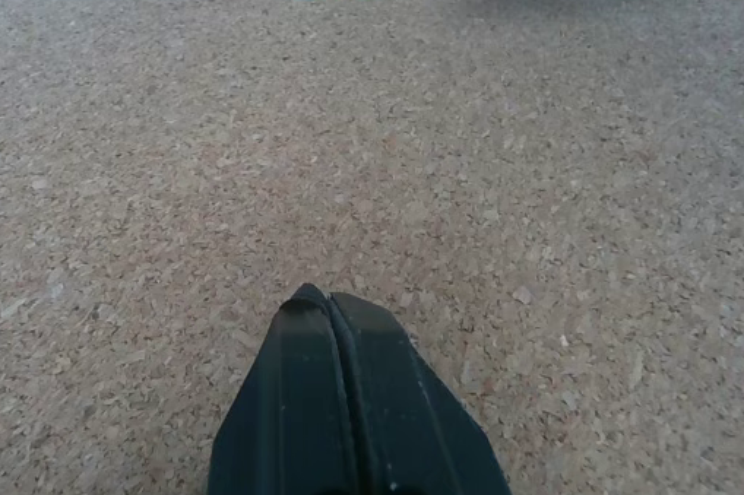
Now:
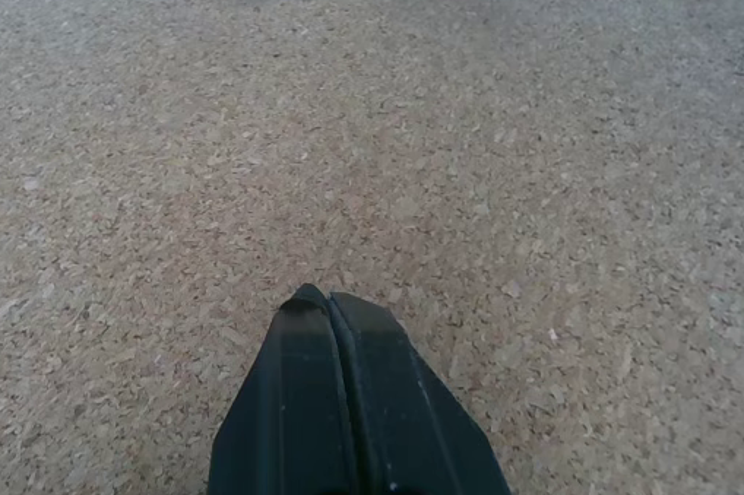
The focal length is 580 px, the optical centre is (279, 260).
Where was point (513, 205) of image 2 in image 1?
[523, 211]
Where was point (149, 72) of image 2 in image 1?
[158, 73]
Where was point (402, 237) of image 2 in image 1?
[413, 241]
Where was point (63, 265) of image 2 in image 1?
[72, 264]
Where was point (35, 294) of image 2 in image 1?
[44, 293]
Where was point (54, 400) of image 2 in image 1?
[64, 401]
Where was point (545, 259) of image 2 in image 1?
[556, 265]
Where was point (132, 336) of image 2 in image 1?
[142, 337]
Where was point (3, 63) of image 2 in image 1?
[10, 61]
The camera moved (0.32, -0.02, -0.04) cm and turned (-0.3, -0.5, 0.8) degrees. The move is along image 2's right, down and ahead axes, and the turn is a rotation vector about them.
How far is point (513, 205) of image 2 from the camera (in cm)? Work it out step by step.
Same point in image 1: (523, 211)
Lens distortion: small
Corrected for the turn = (523, 211) rotated by (0.3, 0.5, -0.8) degrees = (528, 204)
Disparity in x = 528 - 513 = 15 px
Pixels from centre = 528 - 279 = 249 px
Depth = (focal length * move right - pixels from centre * move ahead) / disparity = (580 * 0.32 - 249 * (-0.04)) / 15 = (185.6 - (-9.96)) / 15 = 195.56 / 15 = 13.0 cm
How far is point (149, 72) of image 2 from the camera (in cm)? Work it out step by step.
Same point in image 1: (158, 73)
Lens distortion: small
Corrected for the turn = (158, 73) rotated by (0.3, 0.5, -0.8) degrees = (160, 72)
Disparity in x = 160 - 149 = 11 px
Pixels from centre = 160 - 279 = -119 px
Depth = (focal length * move right - pixels from centre * move ahead) / disparity = (580 * 0.32 - (-119) * (-0.04)) / 11 = (185.6 - 4.76) / 11 = 180.84 / 11 = 16.4 cm
